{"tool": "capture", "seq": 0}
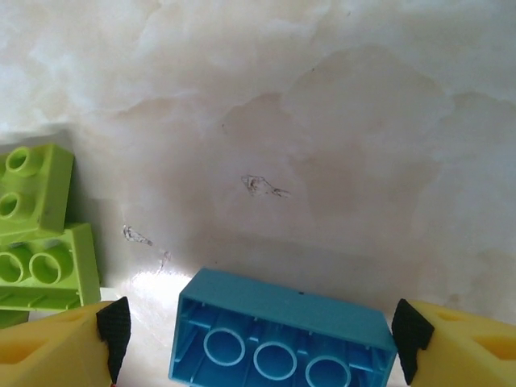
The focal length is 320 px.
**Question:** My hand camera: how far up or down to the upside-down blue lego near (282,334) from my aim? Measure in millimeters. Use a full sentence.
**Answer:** Viewed through the wrist-mounted camera, the upside-down blue lego near (282,334) is displaced vertically from the gripper's boresight by 6 mm down.

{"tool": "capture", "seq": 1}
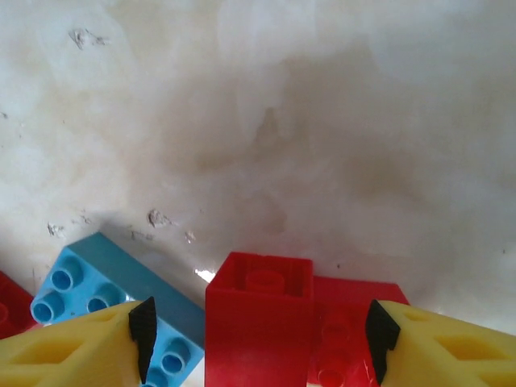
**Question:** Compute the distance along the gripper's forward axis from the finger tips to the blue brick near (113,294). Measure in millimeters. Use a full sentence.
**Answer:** The remaining forward travel before the fingers are even with the blue brick near (113,294) is 18 mm.

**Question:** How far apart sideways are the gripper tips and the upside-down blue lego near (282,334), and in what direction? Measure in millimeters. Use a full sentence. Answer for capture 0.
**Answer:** The left/right gap between the gripper fingers and the upside-down blue lego near (282,334) measures 7 mm right.

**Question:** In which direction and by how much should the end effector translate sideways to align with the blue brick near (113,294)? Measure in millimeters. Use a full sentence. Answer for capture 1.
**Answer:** The horizontal offset in the image from the tool tip to the blue brick near (113,294) is 52 mm left.

